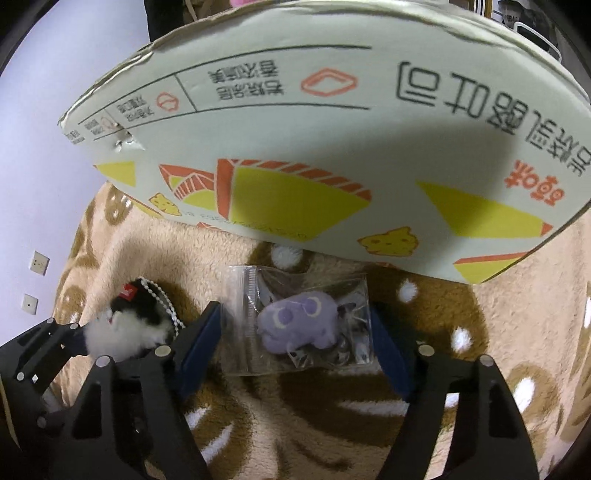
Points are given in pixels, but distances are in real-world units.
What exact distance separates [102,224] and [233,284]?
21.8 centimetres

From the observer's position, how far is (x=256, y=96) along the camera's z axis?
41 millimetres

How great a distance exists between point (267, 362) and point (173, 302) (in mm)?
72

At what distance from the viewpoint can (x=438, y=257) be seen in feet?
0.272

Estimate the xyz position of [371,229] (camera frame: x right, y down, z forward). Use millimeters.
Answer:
(28, -6, 80)

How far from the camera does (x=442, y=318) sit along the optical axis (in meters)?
0.099

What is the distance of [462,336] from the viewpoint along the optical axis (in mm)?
92

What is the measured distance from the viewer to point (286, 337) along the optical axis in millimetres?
104

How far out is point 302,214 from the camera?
0.086m

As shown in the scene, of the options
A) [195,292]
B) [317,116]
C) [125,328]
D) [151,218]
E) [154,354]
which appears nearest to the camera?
[317,116]

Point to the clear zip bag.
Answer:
[306,317]

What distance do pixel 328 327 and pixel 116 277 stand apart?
0.579 ft

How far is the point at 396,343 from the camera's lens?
76 millimetres

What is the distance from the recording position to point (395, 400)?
0.089 meters

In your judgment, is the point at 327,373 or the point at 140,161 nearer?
the point at 140,161

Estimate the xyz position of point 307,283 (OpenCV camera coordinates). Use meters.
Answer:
(0.007, 0.020, 0.118)

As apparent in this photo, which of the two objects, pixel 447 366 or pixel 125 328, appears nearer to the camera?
pixel 447 366

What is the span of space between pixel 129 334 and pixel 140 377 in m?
0.056
